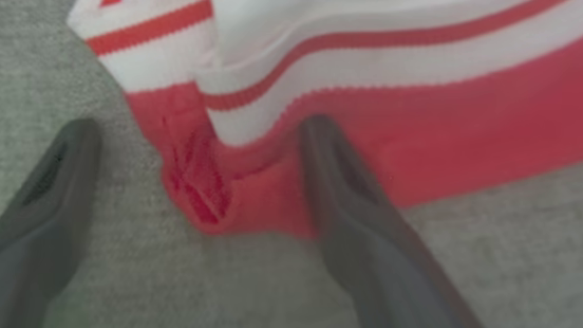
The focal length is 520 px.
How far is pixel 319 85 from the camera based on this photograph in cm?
9.9

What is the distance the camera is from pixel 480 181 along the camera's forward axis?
107mm

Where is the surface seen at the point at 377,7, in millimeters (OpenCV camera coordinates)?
(16, -30, 98)

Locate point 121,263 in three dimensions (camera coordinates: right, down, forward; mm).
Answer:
(-31, 18, 95)

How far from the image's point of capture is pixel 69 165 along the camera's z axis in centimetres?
8.3

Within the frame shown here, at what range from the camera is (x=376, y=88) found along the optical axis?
3.98 inches

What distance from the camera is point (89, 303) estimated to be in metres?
0.094

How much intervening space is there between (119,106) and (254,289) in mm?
43

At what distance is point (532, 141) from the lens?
107 millimetres

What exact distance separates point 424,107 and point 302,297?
43 millimetres

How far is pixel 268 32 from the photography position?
9.2 cm

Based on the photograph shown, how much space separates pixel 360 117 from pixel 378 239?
0.030m

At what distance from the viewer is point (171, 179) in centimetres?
9.6

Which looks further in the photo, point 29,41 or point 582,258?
point 582,258

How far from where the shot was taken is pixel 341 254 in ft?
0.277

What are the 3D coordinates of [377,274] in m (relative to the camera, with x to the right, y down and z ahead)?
(0.011, 0.015, 0.075)

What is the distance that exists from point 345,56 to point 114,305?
0.207 feet

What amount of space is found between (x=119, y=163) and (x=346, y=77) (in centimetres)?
4.6

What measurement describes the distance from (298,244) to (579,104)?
6.1 cm
